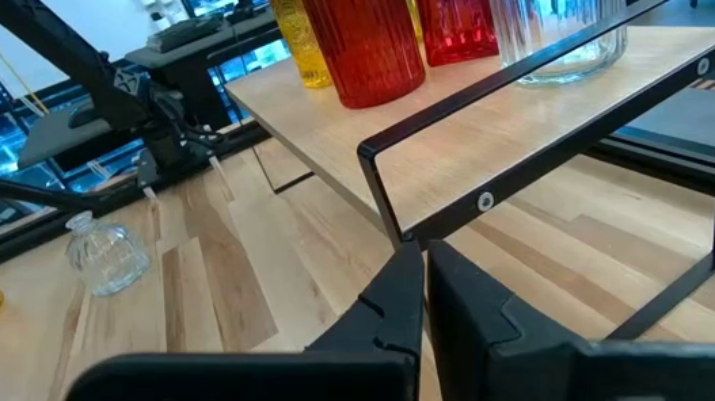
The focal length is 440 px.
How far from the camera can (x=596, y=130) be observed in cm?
17.4

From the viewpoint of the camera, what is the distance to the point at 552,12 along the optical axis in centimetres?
19.8

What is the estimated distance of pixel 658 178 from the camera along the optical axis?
35.1cm

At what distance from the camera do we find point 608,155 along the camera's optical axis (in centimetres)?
40.6

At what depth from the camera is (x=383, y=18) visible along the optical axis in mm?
254

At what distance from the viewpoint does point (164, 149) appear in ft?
2.31

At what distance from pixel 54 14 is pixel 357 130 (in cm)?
51.2

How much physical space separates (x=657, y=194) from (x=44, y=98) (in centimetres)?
310.4

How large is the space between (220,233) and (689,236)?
45.2 cm

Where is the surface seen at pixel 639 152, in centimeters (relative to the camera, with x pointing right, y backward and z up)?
(24.8, -37.2, 4.2)

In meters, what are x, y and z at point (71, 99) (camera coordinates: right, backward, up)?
(-1.677, -2.637, 0.595)

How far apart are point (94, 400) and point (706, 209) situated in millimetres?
385

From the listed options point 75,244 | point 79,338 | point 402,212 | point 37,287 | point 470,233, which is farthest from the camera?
point 37,287

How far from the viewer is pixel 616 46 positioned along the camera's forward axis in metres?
0.20

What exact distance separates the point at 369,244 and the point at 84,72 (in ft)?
1.49

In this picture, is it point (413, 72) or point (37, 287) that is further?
point (37, 287)

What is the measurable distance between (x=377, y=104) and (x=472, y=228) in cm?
15.8

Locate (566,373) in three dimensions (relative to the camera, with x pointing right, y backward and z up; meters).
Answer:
(0.019, -0.038, -0.015)

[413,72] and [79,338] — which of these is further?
[79,338]

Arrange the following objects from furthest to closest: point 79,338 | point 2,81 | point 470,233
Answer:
point 2,81 → point 79,338 → point 470,233

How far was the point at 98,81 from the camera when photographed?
59.6 cm

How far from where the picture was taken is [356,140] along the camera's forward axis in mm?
237

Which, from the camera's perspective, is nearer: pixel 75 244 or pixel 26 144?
pixel 75 244
